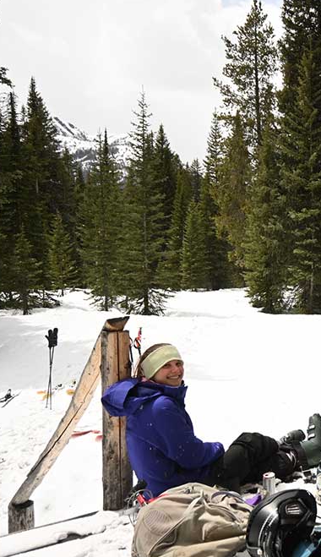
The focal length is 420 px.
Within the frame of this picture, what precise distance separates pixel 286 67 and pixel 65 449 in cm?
1849

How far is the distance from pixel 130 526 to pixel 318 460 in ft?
6.14

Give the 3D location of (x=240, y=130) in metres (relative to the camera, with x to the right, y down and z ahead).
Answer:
(3.79, -7.01, 19.71)

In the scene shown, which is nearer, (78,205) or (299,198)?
(299,198)

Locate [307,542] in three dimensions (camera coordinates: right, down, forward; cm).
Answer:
(82, 148, 234)

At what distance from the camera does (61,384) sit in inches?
393

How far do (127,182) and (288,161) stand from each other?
8.20 meters

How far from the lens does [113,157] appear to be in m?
29.6

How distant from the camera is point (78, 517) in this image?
11.9 feet

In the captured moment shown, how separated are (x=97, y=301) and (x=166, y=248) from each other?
15.8 meters

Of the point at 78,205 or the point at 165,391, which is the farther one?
the point at 78,205

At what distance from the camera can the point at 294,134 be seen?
665 inches

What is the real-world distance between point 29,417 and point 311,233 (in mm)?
12901

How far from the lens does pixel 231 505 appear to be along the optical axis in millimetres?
2780

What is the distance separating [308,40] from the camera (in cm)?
1768

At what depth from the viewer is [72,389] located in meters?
9.45

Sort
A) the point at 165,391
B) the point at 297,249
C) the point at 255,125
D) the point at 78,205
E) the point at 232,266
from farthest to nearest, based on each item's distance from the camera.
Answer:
the point at 78,205 → the point at 232,266 → the point at 255,125 → the point at 297,249 → the point at 165,391

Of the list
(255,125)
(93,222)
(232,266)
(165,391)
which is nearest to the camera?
(165,391)

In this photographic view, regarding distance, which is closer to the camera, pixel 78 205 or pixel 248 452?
pixel 248 452

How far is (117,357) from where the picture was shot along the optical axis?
373cm

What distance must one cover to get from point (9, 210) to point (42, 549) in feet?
86.8

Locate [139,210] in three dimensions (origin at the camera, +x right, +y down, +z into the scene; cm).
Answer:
(-104, -338, 2076)

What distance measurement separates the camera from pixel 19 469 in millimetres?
6268
